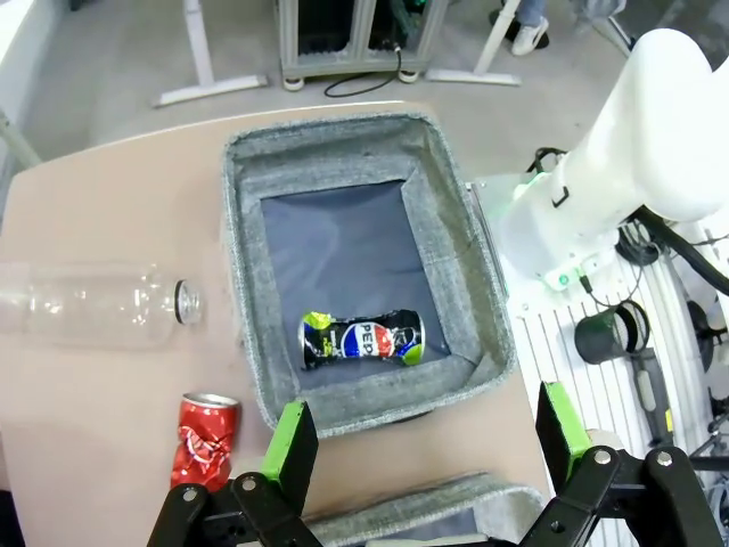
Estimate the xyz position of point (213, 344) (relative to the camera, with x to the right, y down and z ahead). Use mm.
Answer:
(-155, 48, 377)

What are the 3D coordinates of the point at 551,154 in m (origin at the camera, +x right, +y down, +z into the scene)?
(0.325, -0.255, 0.670)

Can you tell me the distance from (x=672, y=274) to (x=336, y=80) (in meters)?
1.499

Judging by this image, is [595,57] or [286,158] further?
[595,57]

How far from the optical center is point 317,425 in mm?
360

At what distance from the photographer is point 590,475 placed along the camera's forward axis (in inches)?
3.22

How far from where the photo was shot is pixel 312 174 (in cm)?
42.5

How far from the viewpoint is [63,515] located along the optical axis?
0.965 feet

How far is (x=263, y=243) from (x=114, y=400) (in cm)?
22.1

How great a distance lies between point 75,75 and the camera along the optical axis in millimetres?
1429

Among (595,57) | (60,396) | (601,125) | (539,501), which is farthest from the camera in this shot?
(595,57)

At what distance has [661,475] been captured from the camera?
76 millimetres

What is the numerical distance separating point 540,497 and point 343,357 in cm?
20.7

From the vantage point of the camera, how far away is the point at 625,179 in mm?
382

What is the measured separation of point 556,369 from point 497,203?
0.278 meters

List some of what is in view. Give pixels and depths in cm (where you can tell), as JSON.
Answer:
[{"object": "dark blue-black drink can", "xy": [359, 340], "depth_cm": 34.5}, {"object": "rectangular grey woven-fabric basket", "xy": [245, 215]}, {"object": "crushed shiny red can", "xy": [204, 438], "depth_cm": 30.7}]

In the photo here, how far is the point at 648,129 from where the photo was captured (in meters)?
0.294

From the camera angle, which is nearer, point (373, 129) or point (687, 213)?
point (687, 213)
